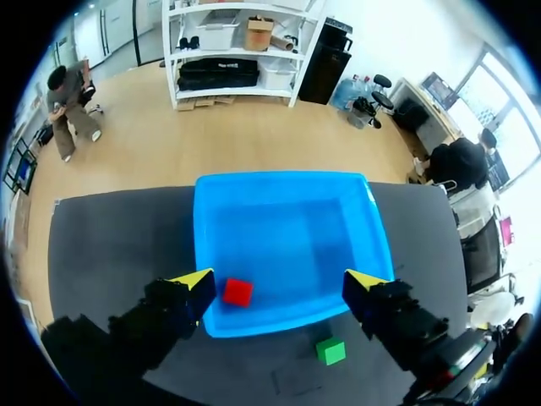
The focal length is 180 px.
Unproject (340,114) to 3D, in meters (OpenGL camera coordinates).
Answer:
(0.659, 0.988, -1.642)

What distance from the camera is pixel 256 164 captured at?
1.142m

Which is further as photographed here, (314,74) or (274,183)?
(314,74)

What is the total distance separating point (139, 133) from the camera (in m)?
1.057

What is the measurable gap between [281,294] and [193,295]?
0.160 meters

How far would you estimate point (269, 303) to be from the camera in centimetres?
20.5

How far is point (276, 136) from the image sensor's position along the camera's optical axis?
128.4 centimetres

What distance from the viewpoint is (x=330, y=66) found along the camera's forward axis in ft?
3.939

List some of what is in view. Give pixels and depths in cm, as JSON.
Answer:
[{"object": "box", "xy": [286, 320], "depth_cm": 14.6}, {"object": "green cube", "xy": [330, 350], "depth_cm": 16.8}, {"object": "red cube", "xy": [237, 292], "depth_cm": 17.7}]

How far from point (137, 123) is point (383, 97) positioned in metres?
2.528

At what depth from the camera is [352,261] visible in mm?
252

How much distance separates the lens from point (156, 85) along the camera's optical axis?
1.328 meters

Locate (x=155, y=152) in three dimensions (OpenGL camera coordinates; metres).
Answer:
(-0.894, 0.393, -1.020)

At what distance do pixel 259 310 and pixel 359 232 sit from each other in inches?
7.05

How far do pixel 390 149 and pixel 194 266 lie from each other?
6.897 feet

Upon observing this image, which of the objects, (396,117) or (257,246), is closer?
(257,246)

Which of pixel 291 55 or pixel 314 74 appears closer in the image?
pixel 291 55

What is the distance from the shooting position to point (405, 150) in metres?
1.717
